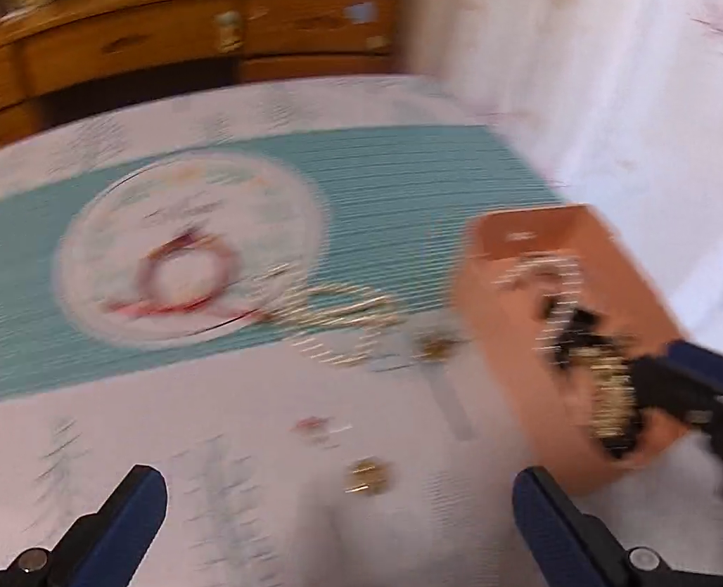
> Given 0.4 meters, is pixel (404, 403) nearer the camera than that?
Yes.
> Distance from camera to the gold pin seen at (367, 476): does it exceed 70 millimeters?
Yes.
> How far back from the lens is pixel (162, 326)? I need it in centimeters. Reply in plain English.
Relative to the camera, pixel (162, 326) sits at a depth of 21.8 centimeters.
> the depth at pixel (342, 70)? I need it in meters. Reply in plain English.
Pixel (342, 70) lies at roughly 0.821 meters from the camera.
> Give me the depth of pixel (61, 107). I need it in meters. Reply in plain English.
In camera coordinates, pixel (61, 107) has a depth of 0.670 meters.
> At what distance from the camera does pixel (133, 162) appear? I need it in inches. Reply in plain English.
Along the camera's viewing axis, pixel (133, 162) is 12.4 inches out.
